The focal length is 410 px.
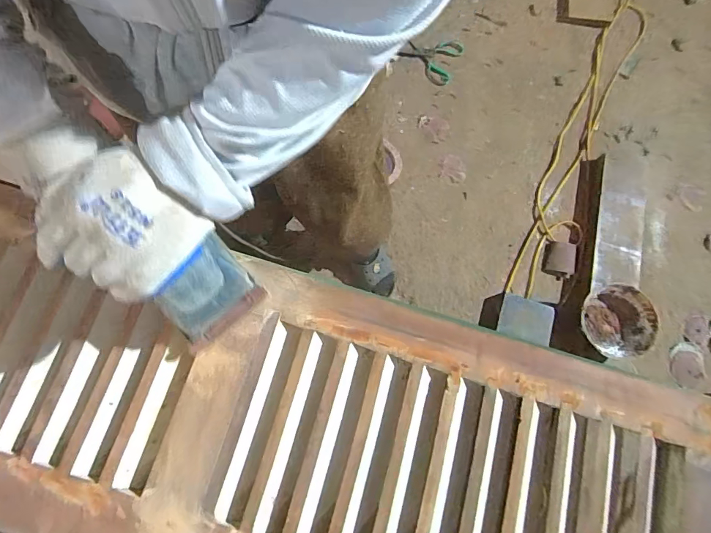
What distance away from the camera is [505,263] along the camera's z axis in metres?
1.28

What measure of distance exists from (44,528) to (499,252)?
1.21 m

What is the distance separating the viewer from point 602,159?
4.457 feet

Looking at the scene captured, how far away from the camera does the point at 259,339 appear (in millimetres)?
448

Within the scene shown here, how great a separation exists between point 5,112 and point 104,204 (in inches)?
3.73

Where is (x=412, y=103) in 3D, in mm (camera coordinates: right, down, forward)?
(189, -541, 1362)

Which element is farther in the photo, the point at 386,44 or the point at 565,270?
the point at 565,270

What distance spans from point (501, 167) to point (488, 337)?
1.02 meters

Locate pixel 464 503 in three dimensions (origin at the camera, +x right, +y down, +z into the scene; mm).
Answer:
(113, 245, 426)

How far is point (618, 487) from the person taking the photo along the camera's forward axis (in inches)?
17.26

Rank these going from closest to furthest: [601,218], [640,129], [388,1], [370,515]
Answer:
[388,1] → [370,515] → [601,218] → [640,129]

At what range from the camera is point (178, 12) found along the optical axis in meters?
0.22

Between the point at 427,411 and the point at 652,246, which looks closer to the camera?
the point at 427,411

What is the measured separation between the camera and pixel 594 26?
1.51 metres

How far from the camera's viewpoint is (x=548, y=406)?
0.44 metres

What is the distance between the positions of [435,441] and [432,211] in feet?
3.16

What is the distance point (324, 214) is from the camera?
72.4 cm

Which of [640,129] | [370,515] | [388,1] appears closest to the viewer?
[388,1]

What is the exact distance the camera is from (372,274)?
117.3 centimetres

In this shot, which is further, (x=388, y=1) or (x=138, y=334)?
(x=138, y=334)

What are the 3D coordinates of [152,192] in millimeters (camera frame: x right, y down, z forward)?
(-144, -52, 288)

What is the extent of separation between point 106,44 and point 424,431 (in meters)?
0.46

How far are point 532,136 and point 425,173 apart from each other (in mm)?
387
